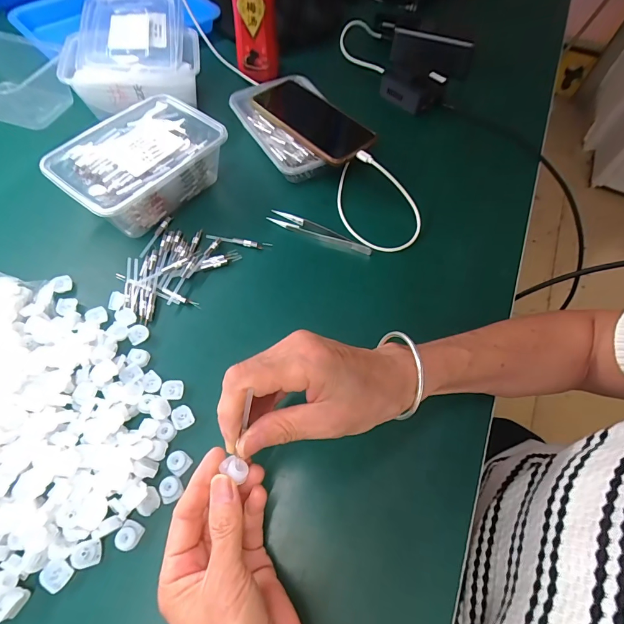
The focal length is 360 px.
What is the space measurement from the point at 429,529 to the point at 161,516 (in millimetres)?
209

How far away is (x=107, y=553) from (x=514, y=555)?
11.73 inches

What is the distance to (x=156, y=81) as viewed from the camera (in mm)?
468

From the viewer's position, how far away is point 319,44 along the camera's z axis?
0.610 m

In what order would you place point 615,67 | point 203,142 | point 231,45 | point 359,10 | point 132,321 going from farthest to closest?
1. point 615,67
2. point 359,10
3. point 231,45
4. point 203,142
5. point 132,321

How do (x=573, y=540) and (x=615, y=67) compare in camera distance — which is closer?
(x=573, y=540)

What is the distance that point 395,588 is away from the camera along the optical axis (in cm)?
26.6

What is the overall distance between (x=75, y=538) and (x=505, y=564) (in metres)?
0.318

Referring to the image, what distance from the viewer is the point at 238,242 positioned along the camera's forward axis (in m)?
0.406

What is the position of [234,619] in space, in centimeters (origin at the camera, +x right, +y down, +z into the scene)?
(-4.0, 15.9, 18.7)

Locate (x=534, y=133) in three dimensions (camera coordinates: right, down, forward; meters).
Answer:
(0.777, -0.623, 1.260)

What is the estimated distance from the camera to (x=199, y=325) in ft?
1.179

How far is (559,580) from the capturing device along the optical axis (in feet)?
0.711

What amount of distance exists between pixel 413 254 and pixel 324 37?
18.36 inches

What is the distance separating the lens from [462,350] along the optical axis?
0.880 feet

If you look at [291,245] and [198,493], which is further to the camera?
[291,245]

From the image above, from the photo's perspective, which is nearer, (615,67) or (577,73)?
(615,67)

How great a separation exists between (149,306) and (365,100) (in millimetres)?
445

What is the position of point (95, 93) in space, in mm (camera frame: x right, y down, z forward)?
(-278, -280, 463)

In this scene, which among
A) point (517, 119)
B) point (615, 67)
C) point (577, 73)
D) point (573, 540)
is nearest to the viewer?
point (573, 540)

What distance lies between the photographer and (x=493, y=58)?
0.930 m

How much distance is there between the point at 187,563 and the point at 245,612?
0.162ft

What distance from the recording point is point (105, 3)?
51.5cm
